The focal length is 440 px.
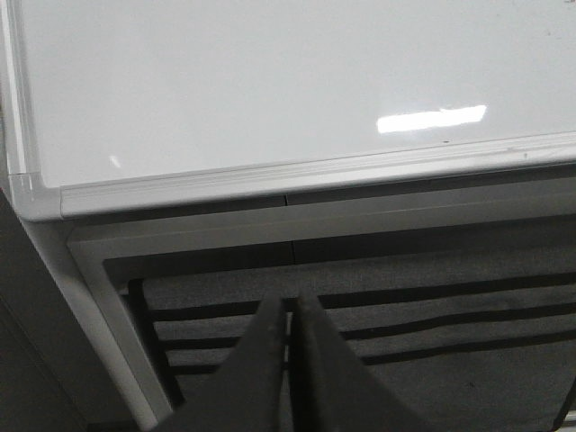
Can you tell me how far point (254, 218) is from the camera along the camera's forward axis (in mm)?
296

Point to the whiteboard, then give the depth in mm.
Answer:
(270,81), 267 mm

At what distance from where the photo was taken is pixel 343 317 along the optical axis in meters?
0.380

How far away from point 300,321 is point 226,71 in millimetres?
204

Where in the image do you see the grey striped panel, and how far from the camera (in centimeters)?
(360, 306), 37.4 centimeters

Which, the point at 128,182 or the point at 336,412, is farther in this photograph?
the point at 128,182

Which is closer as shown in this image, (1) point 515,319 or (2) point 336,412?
(2) point 336,412

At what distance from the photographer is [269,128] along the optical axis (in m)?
0.269

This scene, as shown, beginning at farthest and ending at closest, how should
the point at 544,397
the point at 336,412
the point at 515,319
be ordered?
the point at 544,397 > the point at 515,319 > the point at 336,412

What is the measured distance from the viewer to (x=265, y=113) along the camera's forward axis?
0.881 ft

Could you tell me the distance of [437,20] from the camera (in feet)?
0.849

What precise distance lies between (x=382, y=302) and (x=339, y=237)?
0.080 meters

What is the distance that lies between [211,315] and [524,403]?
1.108 feet

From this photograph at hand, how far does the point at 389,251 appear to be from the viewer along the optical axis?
13.56 inches

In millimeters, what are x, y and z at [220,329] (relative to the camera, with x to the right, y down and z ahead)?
(-59, 115, 389)

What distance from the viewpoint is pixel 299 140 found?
0.884ft

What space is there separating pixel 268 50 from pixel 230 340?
0.839ft

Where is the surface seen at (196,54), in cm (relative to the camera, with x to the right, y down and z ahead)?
(-5.5, -8.6, 26.7)

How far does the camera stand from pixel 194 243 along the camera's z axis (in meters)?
0.323
